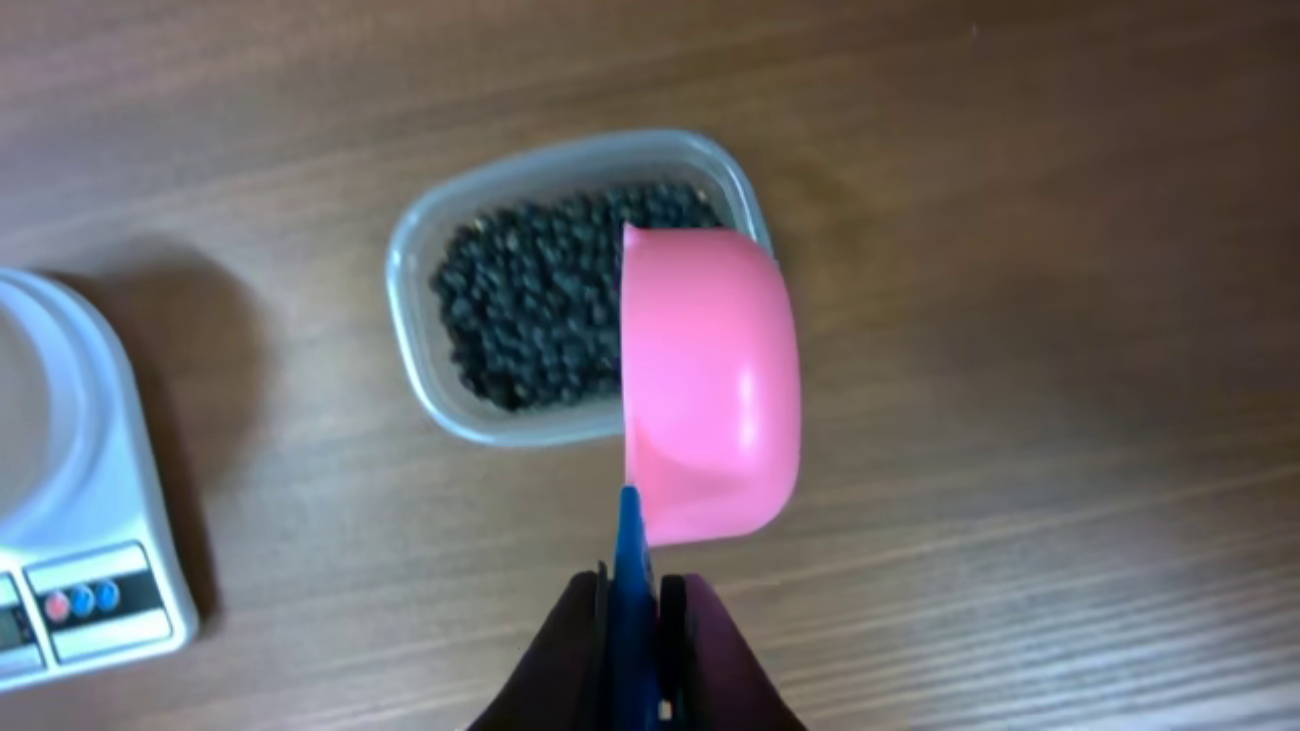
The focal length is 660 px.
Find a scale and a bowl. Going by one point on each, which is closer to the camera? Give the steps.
Scale: at (96, 606), depth ≈ 34.2 cm
Bowl: at (642, 155), depth ≈ 28.3 cm
Depths: 28.3 < 34.2
Closer to the camera: bowl
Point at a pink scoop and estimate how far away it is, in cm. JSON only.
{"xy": [687, 435], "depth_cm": 12.2}
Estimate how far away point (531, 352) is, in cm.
29.8
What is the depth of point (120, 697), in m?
0.36
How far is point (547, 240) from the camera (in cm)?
29.7
